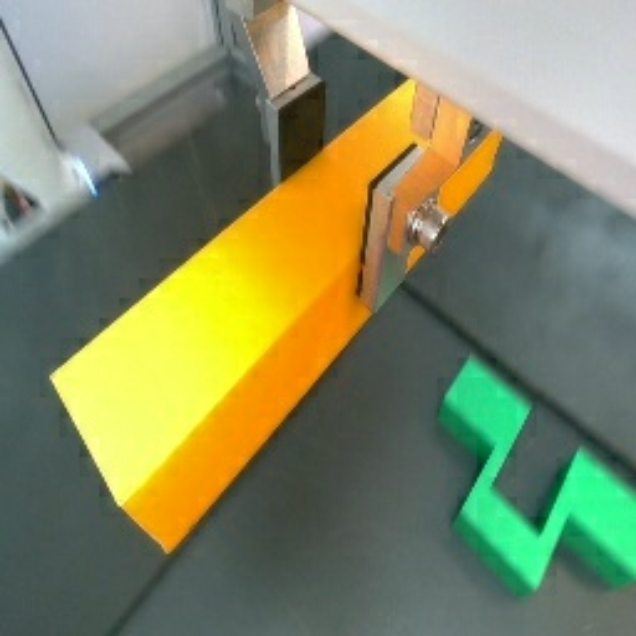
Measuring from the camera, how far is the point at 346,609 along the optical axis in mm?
296

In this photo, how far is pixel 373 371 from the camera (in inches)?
15.51

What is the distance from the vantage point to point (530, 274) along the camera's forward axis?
37.2 cm

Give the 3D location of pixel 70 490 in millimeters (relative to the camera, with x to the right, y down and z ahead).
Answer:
(-170, 90, 273)

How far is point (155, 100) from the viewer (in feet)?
2.24

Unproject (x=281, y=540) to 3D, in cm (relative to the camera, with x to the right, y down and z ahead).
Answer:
(-2.4, 13.6, 32.1)

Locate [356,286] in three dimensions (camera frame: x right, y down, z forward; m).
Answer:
(0.018, -0.010, 0.150)

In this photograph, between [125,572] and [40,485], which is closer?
[40,485]

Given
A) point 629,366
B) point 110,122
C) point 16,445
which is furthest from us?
point 110,122

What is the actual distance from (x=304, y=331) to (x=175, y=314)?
0.04m

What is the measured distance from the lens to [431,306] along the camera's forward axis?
0.43m

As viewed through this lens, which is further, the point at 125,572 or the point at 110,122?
the point at 110,122

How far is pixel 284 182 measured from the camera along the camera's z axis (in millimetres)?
158

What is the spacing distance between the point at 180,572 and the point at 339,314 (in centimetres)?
25.3

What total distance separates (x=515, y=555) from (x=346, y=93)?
0.36 metres

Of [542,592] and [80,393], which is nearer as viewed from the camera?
[80,393]

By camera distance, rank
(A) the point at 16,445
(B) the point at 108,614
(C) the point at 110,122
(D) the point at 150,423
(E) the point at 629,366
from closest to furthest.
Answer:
(D) the point at 150,423 < (A) the point at 16,445 < (B) the point at 108,614 < (E) the point at 629,366 < (C) the point at 110,122

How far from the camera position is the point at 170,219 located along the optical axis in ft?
1.02

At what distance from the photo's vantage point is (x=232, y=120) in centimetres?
33.9

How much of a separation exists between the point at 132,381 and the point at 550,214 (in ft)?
1.26

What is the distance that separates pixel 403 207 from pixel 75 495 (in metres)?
0.28

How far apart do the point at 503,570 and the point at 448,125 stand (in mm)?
279

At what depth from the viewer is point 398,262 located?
0.471ft
